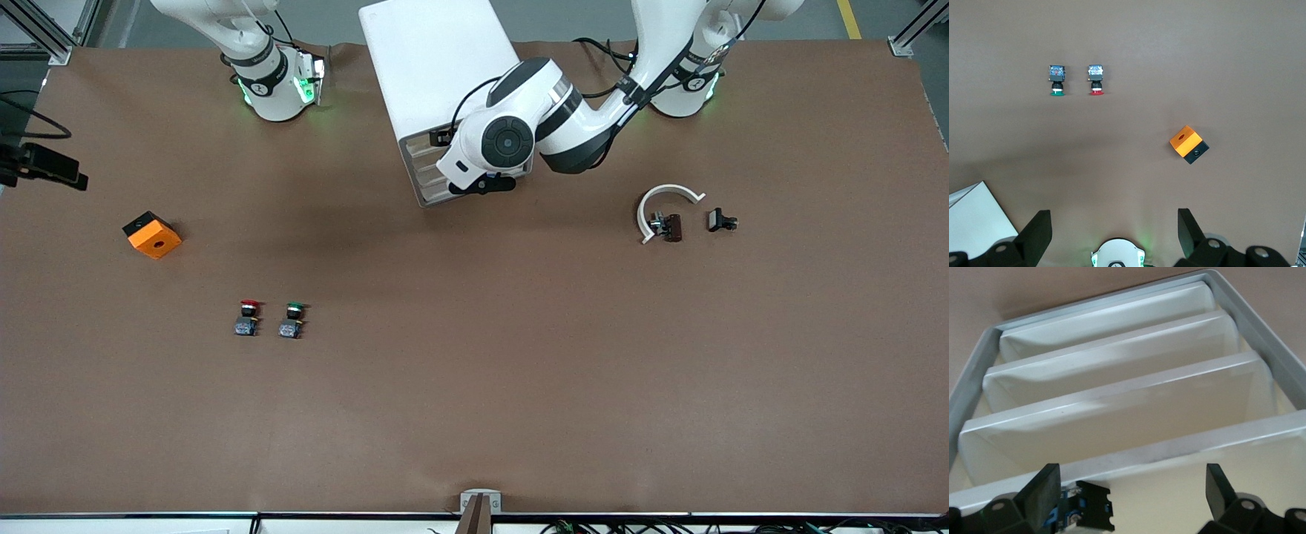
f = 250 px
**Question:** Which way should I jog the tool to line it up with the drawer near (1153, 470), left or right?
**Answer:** right

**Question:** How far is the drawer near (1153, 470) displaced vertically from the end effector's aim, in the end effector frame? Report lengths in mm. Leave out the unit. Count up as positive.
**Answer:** 8

